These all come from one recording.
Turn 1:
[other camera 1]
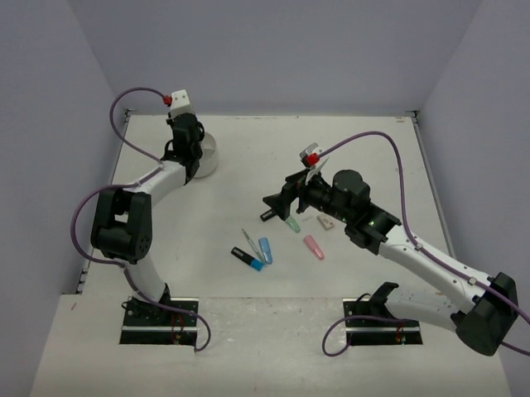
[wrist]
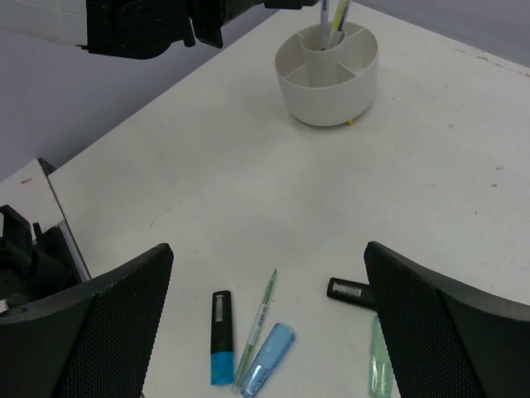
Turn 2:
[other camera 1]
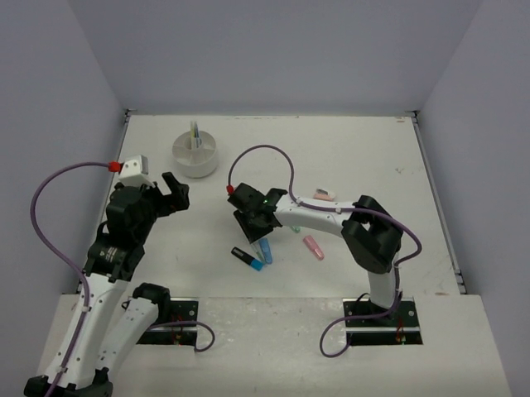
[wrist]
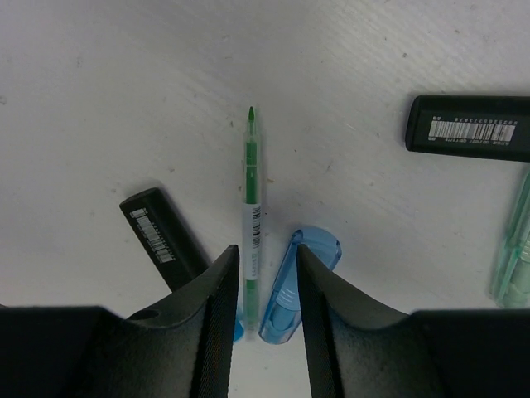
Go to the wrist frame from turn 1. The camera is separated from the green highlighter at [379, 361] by 334 millimetres.
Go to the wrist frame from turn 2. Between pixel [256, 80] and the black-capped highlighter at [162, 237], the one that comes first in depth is pixel [256, 80].
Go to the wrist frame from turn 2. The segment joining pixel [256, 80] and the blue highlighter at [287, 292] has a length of 110 millimetres.
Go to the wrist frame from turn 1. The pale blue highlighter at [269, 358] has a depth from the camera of 357 millimetres.
